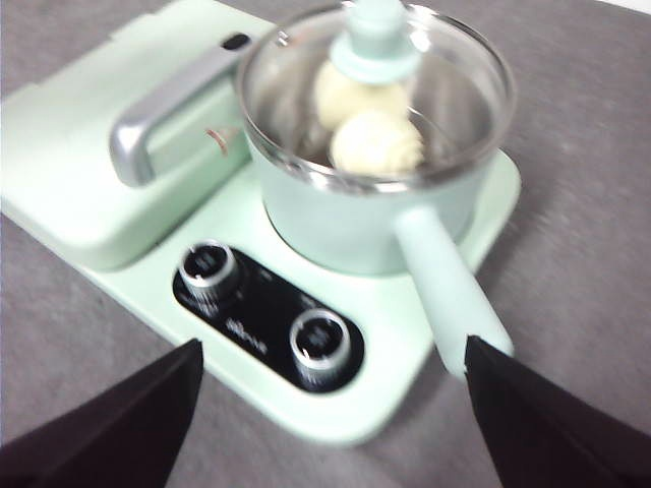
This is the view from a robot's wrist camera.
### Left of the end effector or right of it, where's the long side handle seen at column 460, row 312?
Right

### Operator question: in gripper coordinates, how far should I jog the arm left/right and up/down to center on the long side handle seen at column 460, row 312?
Right: 5.7 cm and down: 3.3 cm

